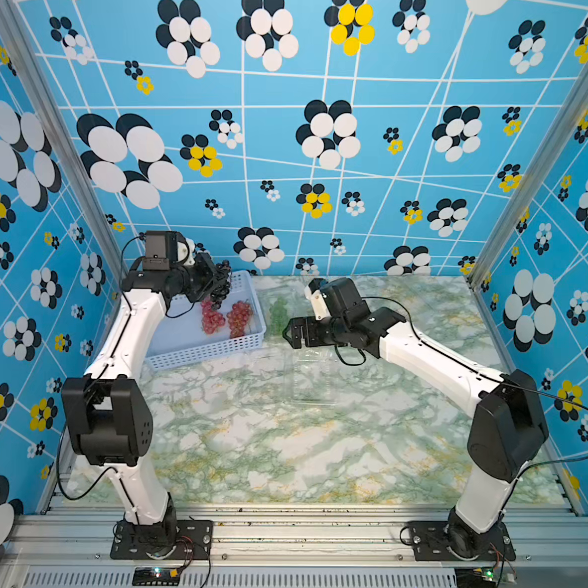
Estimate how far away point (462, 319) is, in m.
1.125
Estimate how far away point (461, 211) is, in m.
1.069
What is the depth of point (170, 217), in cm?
109.4
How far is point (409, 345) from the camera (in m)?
0.576
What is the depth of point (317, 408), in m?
0.941
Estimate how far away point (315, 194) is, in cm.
103.9
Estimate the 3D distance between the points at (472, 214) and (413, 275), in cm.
26.0
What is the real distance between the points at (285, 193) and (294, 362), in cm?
47.7
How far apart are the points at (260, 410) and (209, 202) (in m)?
0.597
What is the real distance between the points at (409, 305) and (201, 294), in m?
0.686
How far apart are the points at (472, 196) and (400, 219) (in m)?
0.200
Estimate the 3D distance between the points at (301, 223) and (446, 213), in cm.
42.7
